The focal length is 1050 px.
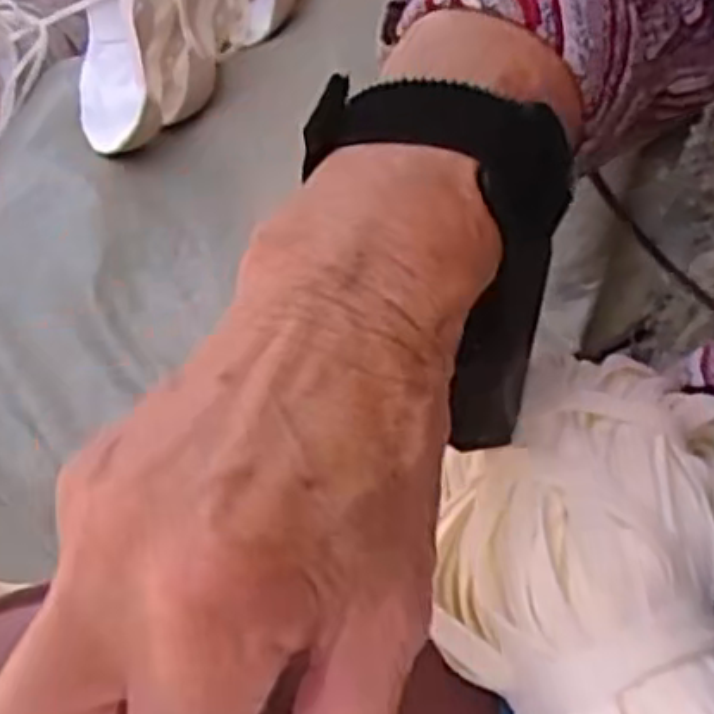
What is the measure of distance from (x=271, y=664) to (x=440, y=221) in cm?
9.9

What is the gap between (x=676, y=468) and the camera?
282 mm

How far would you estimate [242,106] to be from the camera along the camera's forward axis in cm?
75.5

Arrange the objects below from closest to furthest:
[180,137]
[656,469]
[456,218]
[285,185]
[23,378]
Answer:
[456,218]
[656,469]
[23,378]
[285,185]
[180,137]

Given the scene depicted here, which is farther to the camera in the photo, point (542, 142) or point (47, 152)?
point (47, 152)

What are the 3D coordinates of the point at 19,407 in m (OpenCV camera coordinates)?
(-0.203, 0.031, 0.622)

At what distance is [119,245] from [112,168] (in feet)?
0.306

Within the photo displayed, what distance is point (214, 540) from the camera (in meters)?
0.188

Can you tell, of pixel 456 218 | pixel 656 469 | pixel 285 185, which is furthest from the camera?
pixel 285 185

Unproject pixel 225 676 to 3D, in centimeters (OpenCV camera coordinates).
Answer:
(-2.3, 5.6, 18.9)

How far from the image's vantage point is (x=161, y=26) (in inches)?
30.31

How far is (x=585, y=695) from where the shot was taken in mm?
256

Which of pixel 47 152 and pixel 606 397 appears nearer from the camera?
pixel 606 397

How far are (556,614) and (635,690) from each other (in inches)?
0.90

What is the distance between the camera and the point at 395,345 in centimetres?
22.2

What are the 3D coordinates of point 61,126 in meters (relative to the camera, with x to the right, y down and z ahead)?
(-0.235, -0.183, 0.809)

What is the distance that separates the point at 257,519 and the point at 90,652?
41 mm

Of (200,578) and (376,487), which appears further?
(376,487)

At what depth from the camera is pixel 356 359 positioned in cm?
21.8

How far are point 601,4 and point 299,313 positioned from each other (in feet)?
0.385

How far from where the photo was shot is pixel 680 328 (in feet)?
2.012

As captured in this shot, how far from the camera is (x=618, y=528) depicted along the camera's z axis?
0.883 ft

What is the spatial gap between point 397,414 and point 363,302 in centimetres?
2.5
